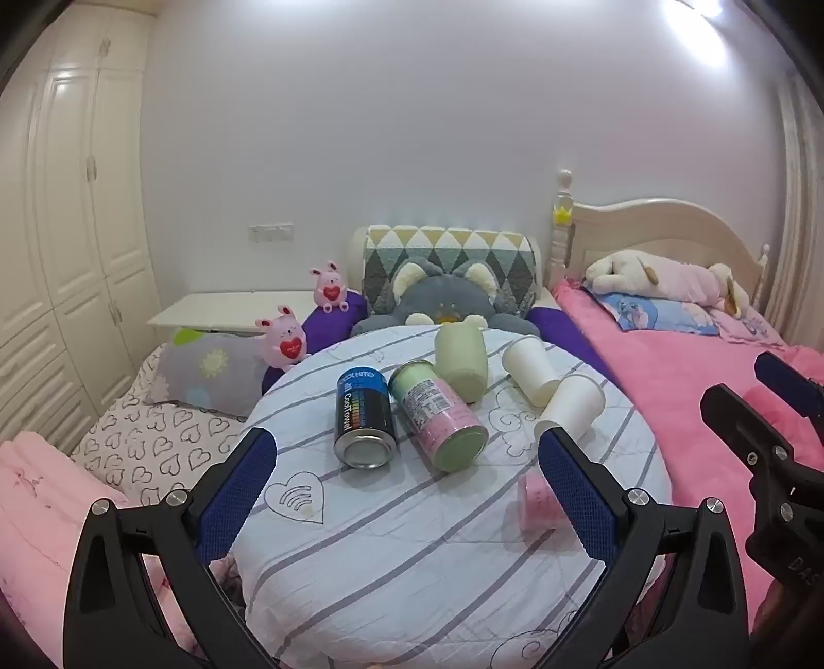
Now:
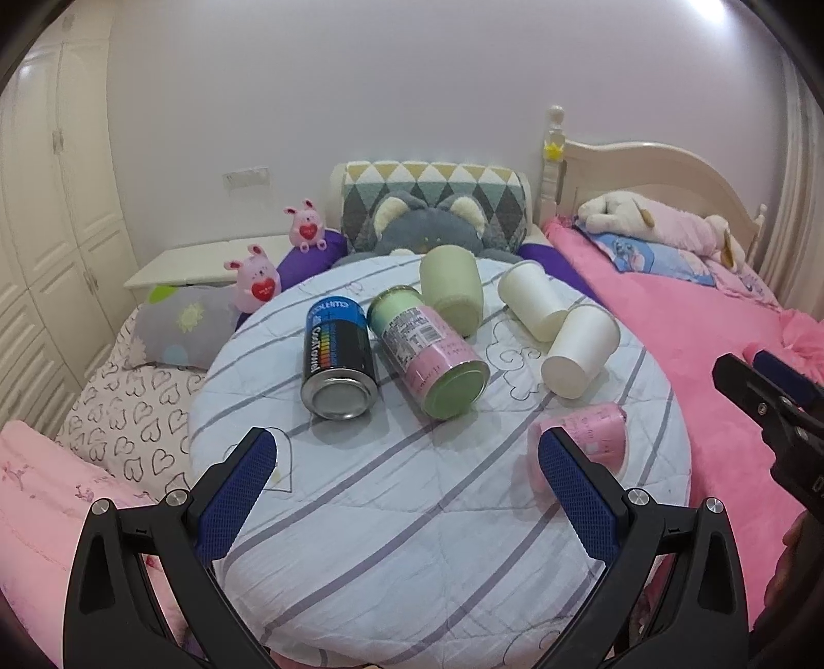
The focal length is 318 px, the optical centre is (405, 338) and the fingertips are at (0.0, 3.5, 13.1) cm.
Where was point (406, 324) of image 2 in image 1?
[421, 394]
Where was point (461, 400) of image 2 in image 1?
[463, 458]
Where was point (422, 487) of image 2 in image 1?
[429, 523]
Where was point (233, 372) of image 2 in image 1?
[270, 424]
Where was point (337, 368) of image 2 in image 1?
[365, 428]
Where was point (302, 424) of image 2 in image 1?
[332, 471]
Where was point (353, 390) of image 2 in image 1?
[377, 446]
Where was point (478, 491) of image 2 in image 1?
[475, 528]
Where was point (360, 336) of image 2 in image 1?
[383, 402]
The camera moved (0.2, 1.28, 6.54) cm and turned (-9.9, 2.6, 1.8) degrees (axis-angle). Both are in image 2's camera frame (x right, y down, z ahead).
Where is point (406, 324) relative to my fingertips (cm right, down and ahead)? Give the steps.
Same point in image 1: (421, 394)
Lens distortion: small
Corrected for the turn = (421, 394) rotated by (9.9, -2.6, -1.8) degrees = (407, 338)
Disparity in y = 338 - 324 = 14 px
Pixels from centre = 338 - 338 = 0 px
Depth = (focal length * move down - pixels from centre * move ahead) / disparity = (318 * 1.28 - 0 * 6.54) / 14 = (407.04 - 0) / 14 = 407.04 / 14 = 29.1 cm
Right of the camera = (x - centre x) * depth / focal length = (406 - 405) * 29.1 / 318 = 0.1 cm
Down from the camera = (y - centre y) * depth / focal length = (324 - 338) * 29.1 / 318 = -1.3 cm
Offset = (right, down, depth) - fingertips = (0.1, -1.3, 29.1) - (0.0, 3.5, 13.1) = (0.1, -4.8, 16.0) cm
If I closed now, would that point be between the fingertips? no
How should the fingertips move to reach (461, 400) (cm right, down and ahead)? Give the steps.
Same point in image 1: (463, 458)
Lens distortion: too large to triangulate
Depth by eye: about 26.8 cm
Right of the camera: about 4.9 cm
Down from the camera: about 5.4 cm
Offset = (right, down, depth) - fingertips = (4.9, 5.4, 26.8) - (0.0, 3.5, 13.1) = (4.9, 1.9, 13.7) cm
If I closed now, would that point be between the fingertips? no
